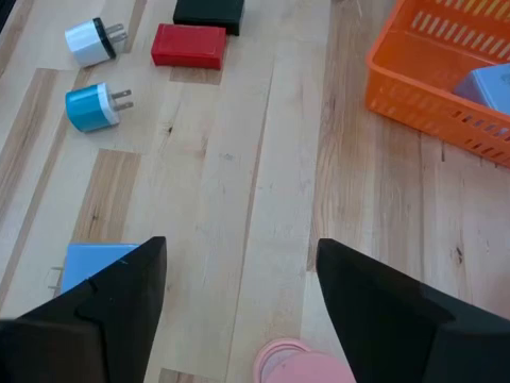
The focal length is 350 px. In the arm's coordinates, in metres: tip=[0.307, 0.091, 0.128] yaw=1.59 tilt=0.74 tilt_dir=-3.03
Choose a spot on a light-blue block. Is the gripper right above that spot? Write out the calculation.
Light-blue block: at (505, 86)
Spot straight below the gripper: (241, 295)
Error right in the picture ≈ 0.192 m
Error up in the picture ≈ 0.138 m
Picture right, in the arm's axes = (cos(yaw), sin(yaw)) = (cos(1.59), sin(1.59)) = (-0.019, 1.000)
Picture up, in the arm's axes = (-sin(yaw), cos(yaw)) = (-1.000, -0.019)
Move = error right × picture right + error up × picture up = 0.192 × (-0.019, 1.000) + 0.138 × (-1.000, -0.019) = (-0.142, 0.189) m
Goal = tip + move = (0.307, 0.091) + (-0.142, 0.189) = (0.165, 0.280) m
Length of the move = √((-0.142)² + 0.189²) = 0.236 m
Lined up (within 0.02 m)? 0.236 ≥ 0.02, so no
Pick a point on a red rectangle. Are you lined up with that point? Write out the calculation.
Red rectangle: at (189, 46)
Spot straight below the gripper: (241, 295)
Error right in the picture ≈ -0.038 m
Error up in the picture ≈ 0.207 m
Picture right, in the arm's axes = (cos(yaw), sin(yaw)) = (cos(1.59), sin(1.59)) = (-0.019, 1.000)
Picture up, in the arm's axes = (-sin(yaw), cos(yaw)) = (-1.000, -0.019)
Move = error right × picture right + error up × picture up = -0.038 × (-0.019, 1.000) + 0.207 × (-1.000, -0.019) = (-0.206, -0.042) m
Goal = tip + move = (0.307, 0.091) + (-0.206, -0.042) = (0.101, 0.049) m
Length of the move = √((-0.206)² + (-0.042)²) = 0.210 m
Lined up (within 0.02 m)? 0.210 ≥ 0.02, so no
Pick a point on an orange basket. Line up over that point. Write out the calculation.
Orange basket: at (446, 37)
Spot straight below the gripper: (241, 295)
Error right in the picture ≈ 0.179 m
Error up in the picture ≈ 0.206 m
Picture right, in the arm's axes = (cos(yaw), sin(yaw)) = (cos(1.59), sin(1.59)) = (-0.019, 1.000)
Picture up, in the arm's axes = (-sin(yaw), cos(yaw)) = (-1.000, -0.019)
Move = error right × picture right + error up × picture up = 0.179 × (-0.019, 1.000) + 0.206 × (-1.000, -0.019) = (-0.209, 0.175) m
Goal = tip + move = (0.307, 0.091) + (-0.209, 0.175) = (0.098, 0.266) m
Length of the move = √((-0.209)² + 0.175²) = 0.273 m
Lined up to begin with (within 0.02 m)? 0.273 ≥ 0.02, so no
